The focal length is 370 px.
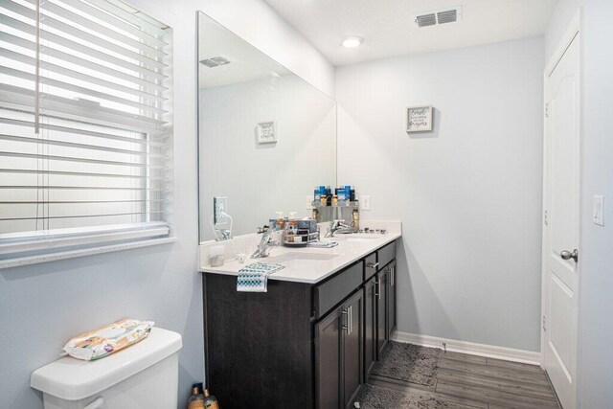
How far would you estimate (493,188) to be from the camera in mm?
2881

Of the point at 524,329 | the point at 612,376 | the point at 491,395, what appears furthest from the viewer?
the point at 524,329

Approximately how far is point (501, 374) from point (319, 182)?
1.92 meters

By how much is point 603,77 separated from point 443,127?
1.54 m

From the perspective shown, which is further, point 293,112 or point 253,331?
point 293,112

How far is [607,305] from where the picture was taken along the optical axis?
1.44 metres

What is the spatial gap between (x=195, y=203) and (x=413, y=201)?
197 cm

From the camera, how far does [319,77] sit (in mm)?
3107

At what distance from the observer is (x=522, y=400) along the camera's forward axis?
2.23 m

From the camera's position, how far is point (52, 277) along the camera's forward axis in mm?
1169

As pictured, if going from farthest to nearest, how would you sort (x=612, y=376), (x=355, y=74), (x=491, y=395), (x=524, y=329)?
(x=355, y=74) > (x=524, y=329) > (x=491, y=395) > (x=612, y=376)

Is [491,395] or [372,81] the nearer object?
[491,395]

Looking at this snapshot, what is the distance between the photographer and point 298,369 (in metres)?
1.58

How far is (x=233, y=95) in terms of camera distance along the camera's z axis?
81.3 inches

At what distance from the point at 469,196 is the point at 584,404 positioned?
63.2 inches

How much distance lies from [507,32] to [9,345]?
3282mm

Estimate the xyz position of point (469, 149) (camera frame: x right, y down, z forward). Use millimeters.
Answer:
(1300, -434, 2949)

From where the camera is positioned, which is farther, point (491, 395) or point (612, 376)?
point (491, 395)

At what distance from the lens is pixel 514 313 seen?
9.30ft

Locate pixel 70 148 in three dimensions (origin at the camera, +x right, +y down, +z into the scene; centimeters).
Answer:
(-82, -19, 128)

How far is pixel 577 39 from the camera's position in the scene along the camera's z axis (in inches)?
71.9

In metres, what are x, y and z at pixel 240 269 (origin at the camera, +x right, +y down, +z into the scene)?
(-0.29, 0.29, 1.66)

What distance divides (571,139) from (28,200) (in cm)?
245
